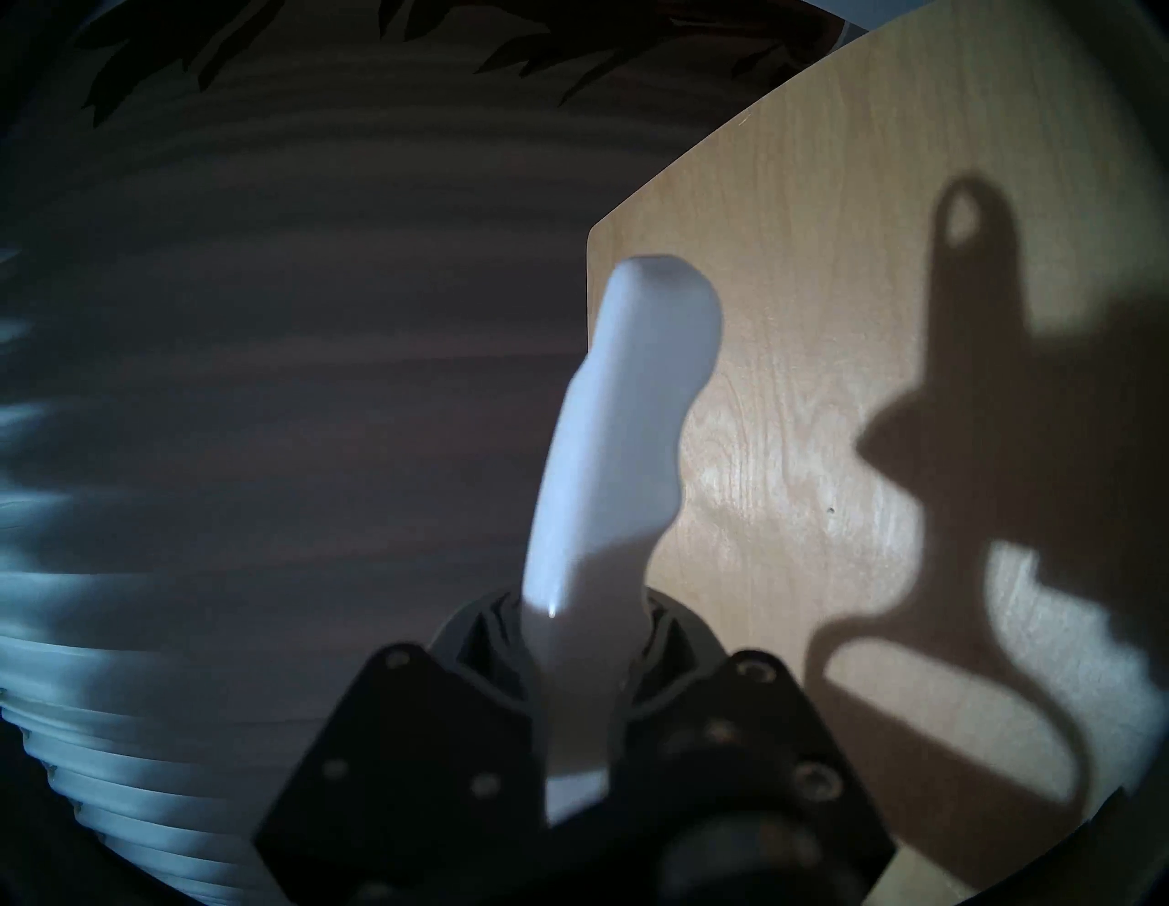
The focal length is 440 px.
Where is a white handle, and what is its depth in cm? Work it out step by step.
Position in the image: (610, 489)
Edge pixels: (534, 520), (653, 549)
Size in pixels = √((653 - 534)² + (549 - 520)²) = 122 px
Actual size ≈ 2.4 cm
Distance from the camera = focal length × actual size / size in pixels = 440 × 2.4 / 122 = 8.7 cm
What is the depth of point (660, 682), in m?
0.08
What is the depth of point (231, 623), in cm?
98.6
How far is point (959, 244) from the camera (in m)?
0.10
